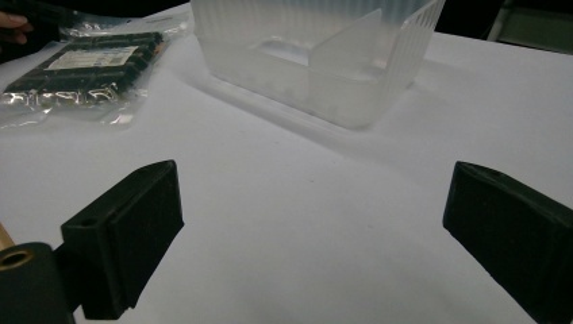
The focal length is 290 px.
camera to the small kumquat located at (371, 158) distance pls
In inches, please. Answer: The camera can't see the small kumquat from here.
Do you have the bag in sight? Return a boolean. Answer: True
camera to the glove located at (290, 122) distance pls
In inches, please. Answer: I'd need a view that shows the glove, and this one doesn't.
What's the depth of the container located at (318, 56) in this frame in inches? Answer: 10.1 inches.
